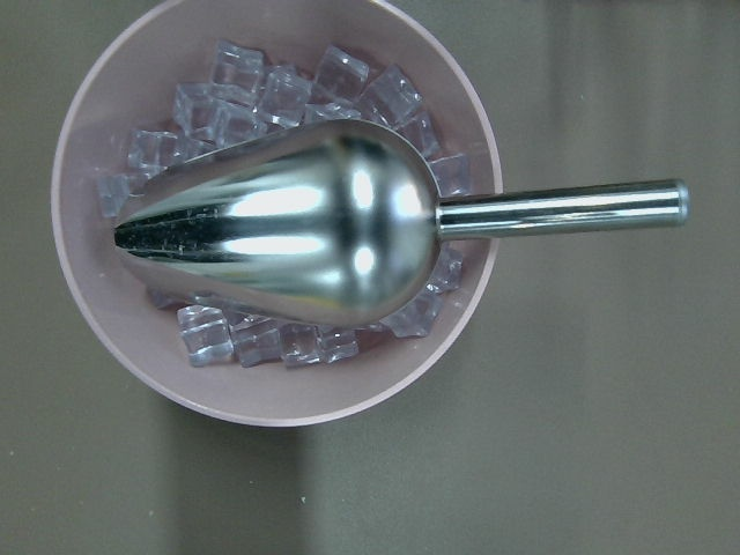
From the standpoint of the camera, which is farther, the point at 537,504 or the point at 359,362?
the point at 537,504

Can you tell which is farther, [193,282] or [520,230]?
[193,282]

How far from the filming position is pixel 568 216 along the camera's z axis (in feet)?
0.70

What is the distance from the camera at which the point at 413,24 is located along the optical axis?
0.777 ft

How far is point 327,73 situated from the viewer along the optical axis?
27.3 cm

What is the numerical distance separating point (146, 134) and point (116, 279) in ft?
0.24

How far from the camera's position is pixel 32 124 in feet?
1.09

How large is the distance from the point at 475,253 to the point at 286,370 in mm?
120

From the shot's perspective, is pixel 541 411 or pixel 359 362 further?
pixel 541 411

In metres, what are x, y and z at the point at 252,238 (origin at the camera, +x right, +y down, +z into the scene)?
(-0.051, -0.016, 0.232)

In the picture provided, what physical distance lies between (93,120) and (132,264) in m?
0.07

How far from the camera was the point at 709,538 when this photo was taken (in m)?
0.34

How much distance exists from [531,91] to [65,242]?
27.0 centimetres

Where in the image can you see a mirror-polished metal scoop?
[289,224]

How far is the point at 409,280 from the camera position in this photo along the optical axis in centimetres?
23.2

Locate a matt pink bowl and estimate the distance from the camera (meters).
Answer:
[103, 312], 0.247 meters

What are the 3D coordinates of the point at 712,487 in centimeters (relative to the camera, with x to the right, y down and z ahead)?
(21.8, 13.5, 34.0)

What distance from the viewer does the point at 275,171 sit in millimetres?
229

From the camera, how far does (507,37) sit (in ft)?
1.07
